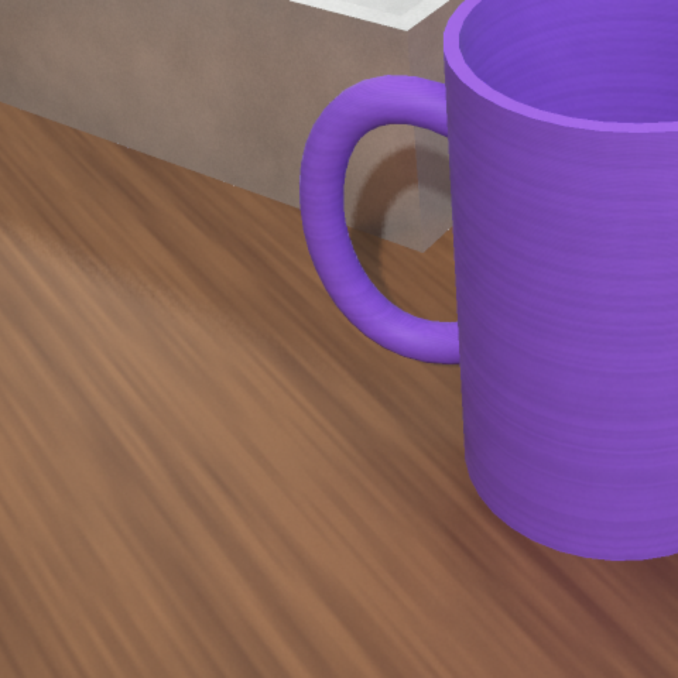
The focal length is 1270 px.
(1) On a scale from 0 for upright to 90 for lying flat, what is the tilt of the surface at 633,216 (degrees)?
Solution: Approximately 0°.
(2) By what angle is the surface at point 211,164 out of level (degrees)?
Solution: Approximately 90°.
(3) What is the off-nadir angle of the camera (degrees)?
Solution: Approximately 50°.
